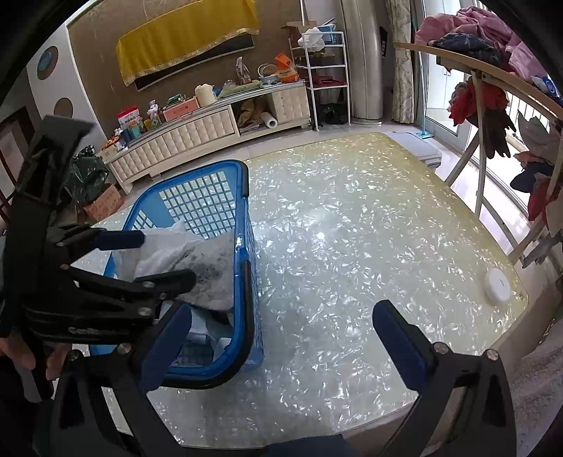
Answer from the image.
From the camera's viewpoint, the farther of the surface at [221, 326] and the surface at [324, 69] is the surface at [324, 69].
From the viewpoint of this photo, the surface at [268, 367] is 221 mm away.
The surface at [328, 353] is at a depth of 221 mm.
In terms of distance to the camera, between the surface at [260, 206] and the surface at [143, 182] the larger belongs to the surface at [143, 182].
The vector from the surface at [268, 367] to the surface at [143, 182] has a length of 1882 mm.
